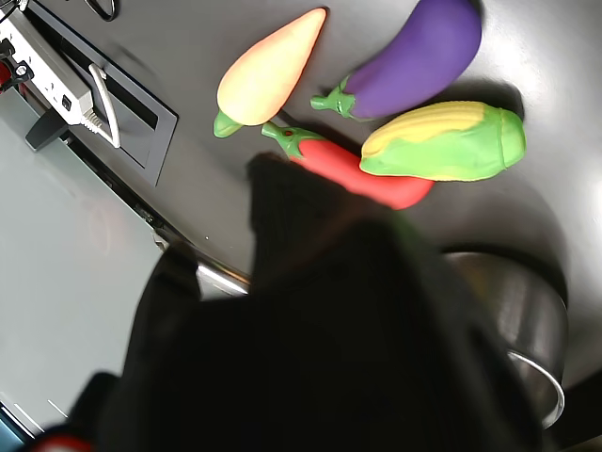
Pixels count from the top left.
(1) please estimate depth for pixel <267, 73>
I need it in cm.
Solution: ~26.8 cm.
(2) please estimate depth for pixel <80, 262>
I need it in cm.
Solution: ~50.5 cm.
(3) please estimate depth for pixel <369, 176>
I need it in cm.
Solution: ~29.7 cm.
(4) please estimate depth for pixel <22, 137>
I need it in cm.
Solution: ~50.1 cm.
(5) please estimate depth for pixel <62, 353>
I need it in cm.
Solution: ~44.5 cm.
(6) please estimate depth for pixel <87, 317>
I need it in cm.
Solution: ~48.4 cm.
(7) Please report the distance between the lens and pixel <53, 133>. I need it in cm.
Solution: ~49.9 cm.
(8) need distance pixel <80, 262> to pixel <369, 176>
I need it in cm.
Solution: ~41.9 cm.
